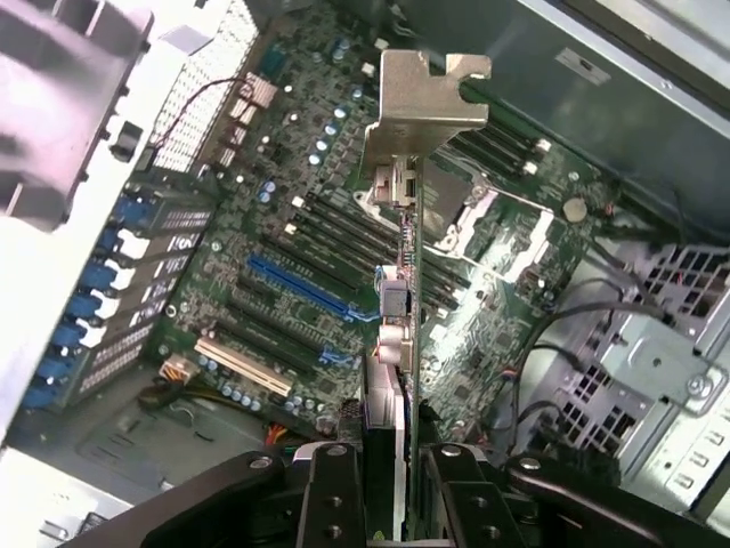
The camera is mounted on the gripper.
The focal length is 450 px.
What's the distance from my viewpoint to the drive cage near (663, 377), in mm?

307 mm

Along the viewing direction, how far away is point (330, 465), in mm?

98 mm

nearer the camera? point (138, 492) or point (497, 502)

point (497, 502)

So how far away from us is point (577, 151) in this picture, in mm?

362 mm

